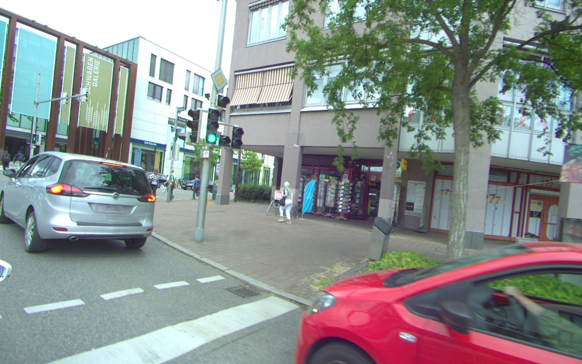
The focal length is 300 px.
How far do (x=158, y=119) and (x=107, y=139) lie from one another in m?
8.20

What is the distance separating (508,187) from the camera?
1363 centimetres

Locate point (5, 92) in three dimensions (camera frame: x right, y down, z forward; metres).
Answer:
(-24.96, -8.20, 26.04)

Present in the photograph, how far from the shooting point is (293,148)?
46.7ft

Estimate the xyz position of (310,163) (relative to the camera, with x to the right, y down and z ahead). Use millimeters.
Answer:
(1033, -1448, 16722)

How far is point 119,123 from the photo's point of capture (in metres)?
34.2

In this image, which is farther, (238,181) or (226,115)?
(238,181)

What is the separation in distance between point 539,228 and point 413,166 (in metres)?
6.65

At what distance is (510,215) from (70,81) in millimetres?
37925

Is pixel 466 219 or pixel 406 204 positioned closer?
pixel 466 219

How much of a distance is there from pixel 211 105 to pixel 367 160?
10.8m

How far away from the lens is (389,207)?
1173cm

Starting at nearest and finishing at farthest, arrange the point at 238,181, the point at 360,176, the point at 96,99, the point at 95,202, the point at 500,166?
the point at 95,202 → the point at 500,166 → the point at 360,176 → the point at 238,181 → the point at 96,99

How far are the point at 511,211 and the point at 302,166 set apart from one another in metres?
10.2

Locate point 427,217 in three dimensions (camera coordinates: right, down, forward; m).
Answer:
(6.25, 1.20, 13.87)

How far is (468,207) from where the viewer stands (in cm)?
521

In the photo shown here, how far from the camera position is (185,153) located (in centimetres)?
4443

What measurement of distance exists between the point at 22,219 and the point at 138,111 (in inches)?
1469

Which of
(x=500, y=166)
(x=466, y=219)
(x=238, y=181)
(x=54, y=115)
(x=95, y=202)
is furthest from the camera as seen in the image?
(x=54, y=115)

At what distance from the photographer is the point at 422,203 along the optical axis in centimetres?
1406

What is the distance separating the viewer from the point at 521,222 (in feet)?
45.0

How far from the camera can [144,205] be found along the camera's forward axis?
5.46m

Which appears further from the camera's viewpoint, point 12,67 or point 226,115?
point 12,67
